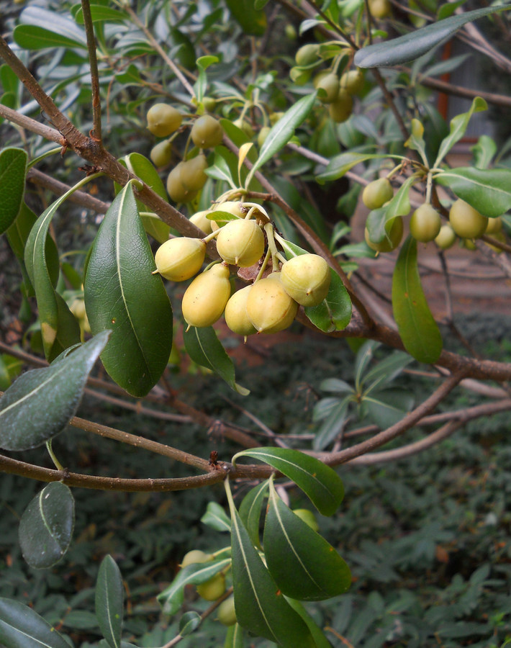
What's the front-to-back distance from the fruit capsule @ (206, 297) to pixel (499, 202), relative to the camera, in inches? About 2.0 inches.
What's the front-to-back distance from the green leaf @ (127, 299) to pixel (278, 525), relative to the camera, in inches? About 1.1 inches.
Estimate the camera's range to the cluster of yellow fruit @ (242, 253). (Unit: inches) About 7.1 inches.
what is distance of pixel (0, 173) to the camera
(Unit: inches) About 7.3 inches.
